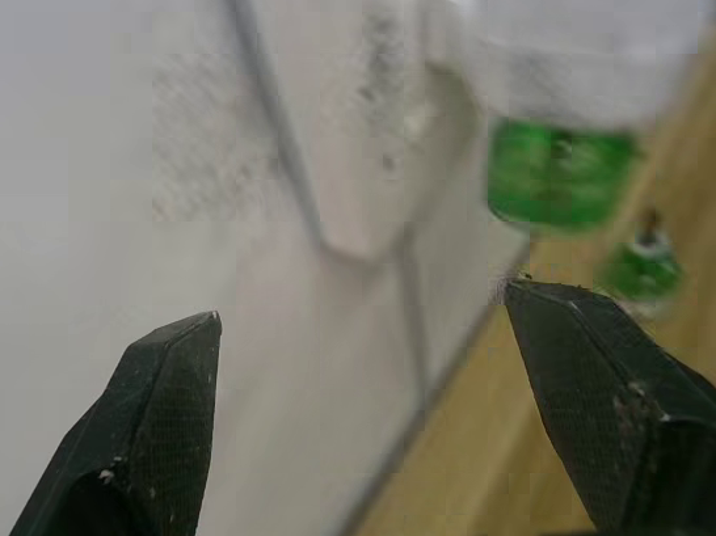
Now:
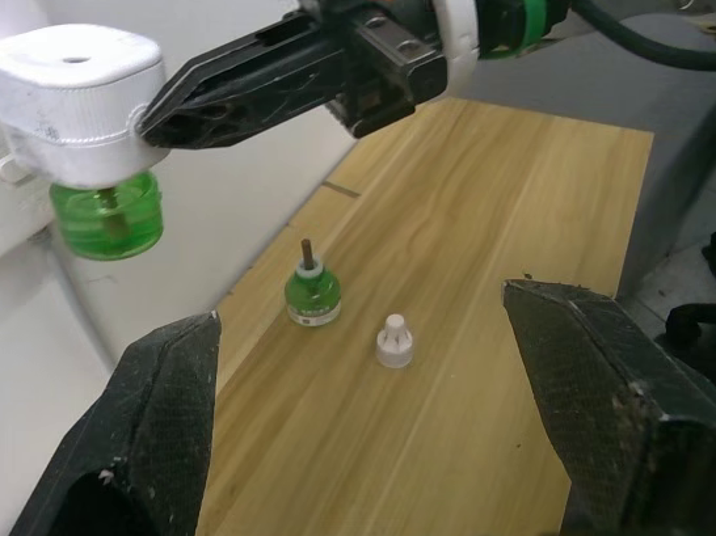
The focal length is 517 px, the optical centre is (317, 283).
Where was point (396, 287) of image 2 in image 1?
out of view
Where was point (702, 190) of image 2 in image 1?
out of view
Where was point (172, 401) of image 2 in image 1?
on the gripper
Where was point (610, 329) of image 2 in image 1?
on the gripper
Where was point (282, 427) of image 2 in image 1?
hidden
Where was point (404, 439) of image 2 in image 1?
out of view
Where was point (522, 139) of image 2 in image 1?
out of view
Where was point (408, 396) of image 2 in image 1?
out of view
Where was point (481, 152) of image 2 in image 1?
out of view
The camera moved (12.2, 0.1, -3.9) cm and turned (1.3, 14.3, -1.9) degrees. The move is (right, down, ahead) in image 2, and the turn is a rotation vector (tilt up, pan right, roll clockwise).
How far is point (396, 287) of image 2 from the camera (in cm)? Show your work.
In image 1: out of view, so can't triangulate
Depth by eye: about 43.4 cm
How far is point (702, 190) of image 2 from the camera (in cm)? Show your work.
In image 1: out of view, so can't triangulate
Depth by eye: about 89.4 cm
